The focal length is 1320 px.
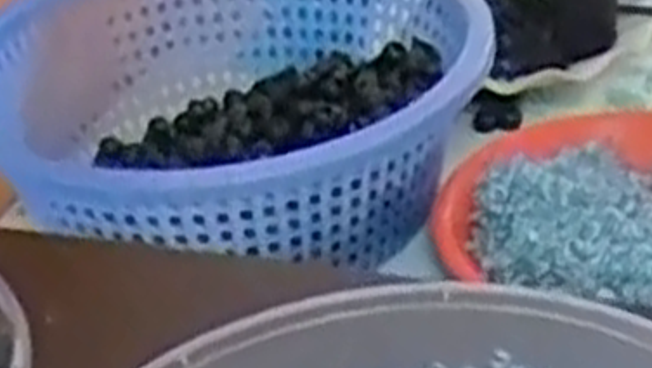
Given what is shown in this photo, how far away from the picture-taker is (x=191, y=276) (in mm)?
539

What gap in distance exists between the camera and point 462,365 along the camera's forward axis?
1.442 ft

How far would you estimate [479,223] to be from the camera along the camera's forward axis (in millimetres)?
671

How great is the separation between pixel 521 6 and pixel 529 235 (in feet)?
0.882

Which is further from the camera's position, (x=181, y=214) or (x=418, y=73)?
(x=418, y=73)

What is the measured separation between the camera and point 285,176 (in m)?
0.609

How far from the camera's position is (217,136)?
742 millimetres

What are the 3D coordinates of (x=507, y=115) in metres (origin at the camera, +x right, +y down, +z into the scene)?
(0.112, -0.042, 0.812)

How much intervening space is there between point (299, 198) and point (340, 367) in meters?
0.180

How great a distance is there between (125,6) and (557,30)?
0.883 feet

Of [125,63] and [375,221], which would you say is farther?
[125,63]

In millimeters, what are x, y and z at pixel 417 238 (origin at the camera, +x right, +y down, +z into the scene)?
(48, 29, 693)

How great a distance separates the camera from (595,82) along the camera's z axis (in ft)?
2.718

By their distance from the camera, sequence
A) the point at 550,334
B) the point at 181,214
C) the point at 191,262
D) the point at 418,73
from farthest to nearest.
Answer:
the point at 418,73 → the point at 181,214 → the point at 191,262 → the point at 550,334

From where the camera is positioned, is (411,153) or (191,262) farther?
(411,153)

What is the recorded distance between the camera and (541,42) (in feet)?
2.768

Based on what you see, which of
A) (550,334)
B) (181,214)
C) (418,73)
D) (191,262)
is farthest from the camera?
(418,73)

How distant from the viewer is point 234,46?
84.6cm

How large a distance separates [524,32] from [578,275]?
0.274 meters

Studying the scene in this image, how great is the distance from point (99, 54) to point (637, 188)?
0.338 meters

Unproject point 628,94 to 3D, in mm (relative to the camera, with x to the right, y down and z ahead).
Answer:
(190, -56, 820)

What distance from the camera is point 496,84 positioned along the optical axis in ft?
2.645

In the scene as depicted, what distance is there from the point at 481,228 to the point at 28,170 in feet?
0.727
